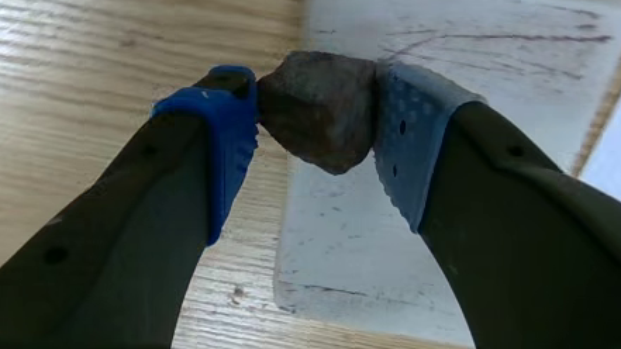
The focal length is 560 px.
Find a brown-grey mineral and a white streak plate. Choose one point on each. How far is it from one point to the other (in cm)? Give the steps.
Brown-grey mineral: at (321, 109), depth: about 12.4 cm
White streak plate: at (490, 69), depth: about 10.9 cm
Gap in the image plane: about 3.3 cm
Depth gap = 12.4 - 10.9 = 1.5 cm
Straight-line distance = sqrt(gap in the image plane^2 + depth gap^2) = sqrt(3.3^2 + 1.5^2) = 3.6 cm
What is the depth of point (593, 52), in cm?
10.4
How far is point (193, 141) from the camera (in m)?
0.11
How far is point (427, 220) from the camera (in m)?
0.12
